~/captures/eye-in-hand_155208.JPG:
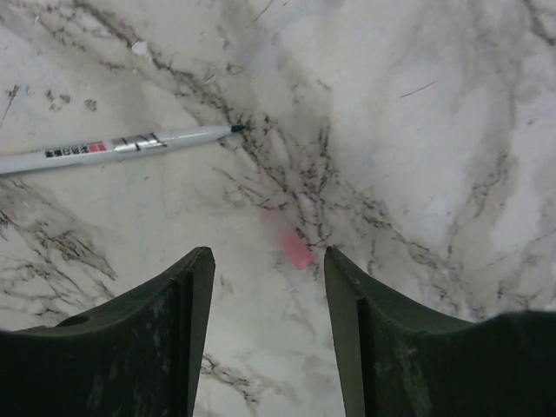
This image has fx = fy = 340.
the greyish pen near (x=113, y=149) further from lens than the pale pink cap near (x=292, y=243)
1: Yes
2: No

2

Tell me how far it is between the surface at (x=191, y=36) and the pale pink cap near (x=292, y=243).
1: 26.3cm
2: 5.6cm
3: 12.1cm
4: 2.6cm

3

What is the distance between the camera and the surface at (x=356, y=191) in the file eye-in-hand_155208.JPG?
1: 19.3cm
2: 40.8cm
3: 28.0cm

1

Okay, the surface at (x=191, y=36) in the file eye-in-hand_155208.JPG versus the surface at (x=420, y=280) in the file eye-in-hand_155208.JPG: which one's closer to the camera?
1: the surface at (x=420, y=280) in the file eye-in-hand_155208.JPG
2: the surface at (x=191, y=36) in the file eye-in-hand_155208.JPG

2

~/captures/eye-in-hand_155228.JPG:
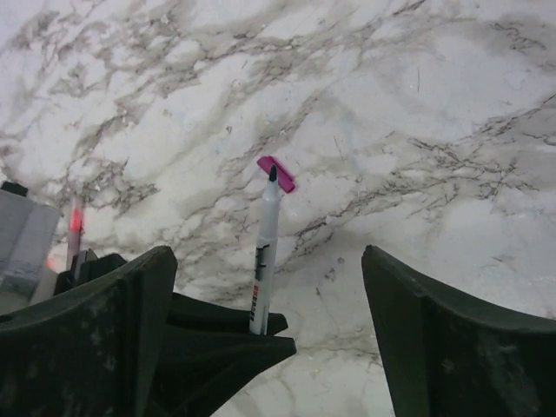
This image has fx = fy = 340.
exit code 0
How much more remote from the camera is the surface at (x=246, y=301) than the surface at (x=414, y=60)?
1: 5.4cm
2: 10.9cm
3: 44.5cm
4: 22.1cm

1

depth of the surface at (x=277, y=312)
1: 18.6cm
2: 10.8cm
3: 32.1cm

3

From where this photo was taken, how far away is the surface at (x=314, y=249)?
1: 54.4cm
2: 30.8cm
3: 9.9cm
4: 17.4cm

2

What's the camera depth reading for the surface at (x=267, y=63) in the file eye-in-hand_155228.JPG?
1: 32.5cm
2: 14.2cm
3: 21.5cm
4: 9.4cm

1

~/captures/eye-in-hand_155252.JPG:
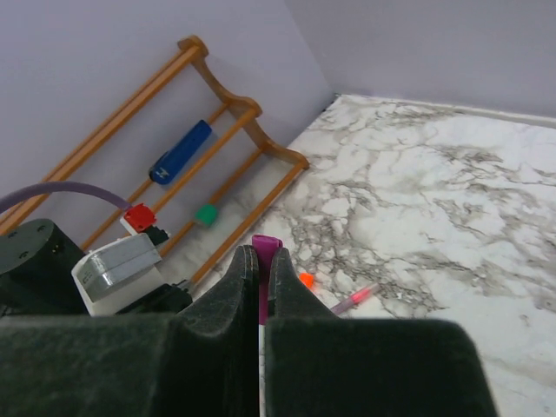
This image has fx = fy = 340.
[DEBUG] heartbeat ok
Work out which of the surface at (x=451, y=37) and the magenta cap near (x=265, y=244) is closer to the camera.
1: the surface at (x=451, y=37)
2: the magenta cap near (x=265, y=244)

2

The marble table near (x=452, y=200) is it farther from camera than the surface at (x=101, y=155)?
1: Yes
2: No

2

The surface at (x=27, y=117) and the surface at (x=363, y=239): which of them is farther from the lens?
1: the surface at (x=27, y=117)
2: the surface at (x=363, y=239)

1

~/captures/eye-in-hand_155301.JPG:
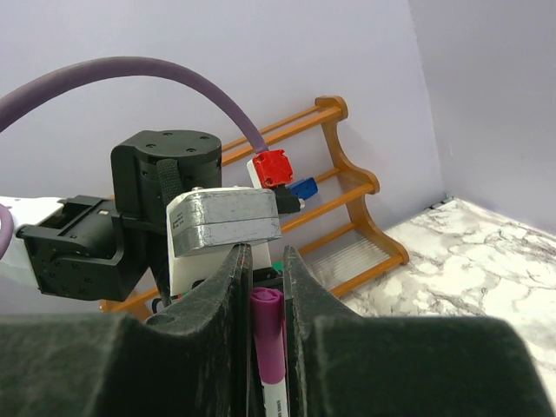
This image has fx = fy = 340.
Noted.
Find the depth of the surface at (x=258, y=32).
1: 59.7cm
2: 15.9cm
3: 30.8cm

1

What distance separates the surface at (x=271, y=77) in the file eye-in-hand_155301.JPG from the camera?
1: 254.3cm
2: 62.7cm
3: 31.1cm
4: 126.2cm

2

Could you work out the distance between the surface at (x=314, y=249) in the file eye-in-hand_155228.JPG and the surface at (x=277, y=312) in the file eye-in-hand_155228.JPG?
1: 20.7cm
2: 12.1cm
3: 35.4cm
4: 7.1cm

4

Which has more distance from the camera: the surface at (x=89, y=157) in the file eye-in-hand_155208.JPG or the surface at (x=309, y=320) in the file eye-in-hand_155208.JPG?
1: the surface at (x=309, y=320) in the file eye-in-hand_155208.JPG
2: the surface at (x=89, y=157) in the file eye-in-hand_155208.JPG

1

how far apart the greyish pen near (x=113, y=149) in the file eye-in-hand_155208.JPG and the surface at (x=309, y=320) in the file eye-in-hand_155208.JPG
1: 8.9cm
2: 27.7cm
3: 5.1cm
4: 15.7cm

4

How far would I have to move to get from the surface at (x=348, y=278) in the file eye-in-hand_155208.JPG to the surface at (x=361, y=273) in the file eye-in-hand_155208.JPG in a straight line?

0.8cm

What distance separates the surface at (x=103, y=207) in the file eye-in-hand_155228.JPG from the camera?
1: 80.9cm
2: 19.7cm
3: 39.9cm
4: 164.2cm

3

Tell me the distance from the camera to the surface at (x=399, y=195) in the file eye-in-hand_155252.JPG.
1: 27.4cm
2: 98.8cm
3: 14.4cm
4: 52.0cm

4

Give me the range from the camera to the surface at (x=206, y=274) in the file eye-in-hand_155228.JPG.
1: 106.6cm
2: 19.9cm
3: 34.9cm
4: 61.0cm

3

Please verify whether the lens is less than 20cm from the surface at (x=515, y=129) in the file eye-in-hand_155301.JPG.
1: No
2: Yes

1

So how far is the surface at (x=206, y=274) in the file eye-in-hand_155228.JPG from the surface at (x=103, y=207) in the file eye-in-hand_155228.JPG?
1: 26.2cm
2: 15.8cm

2

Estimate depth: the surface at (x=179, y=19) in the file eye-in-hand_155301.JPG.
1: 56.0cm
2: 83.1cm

1

